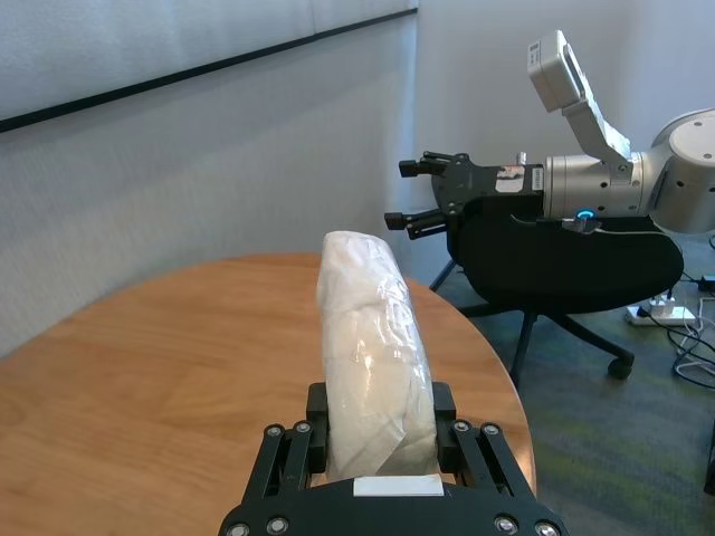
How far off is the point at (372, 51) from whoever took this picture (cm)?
102.4

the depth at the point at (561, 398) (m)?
1.291

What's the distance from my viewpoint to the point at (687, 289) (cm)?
162.4

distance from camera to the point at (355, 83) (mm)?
1002

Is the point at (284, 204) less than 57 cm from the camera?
No.

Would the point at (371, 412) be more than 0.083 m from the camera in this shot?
Yes.

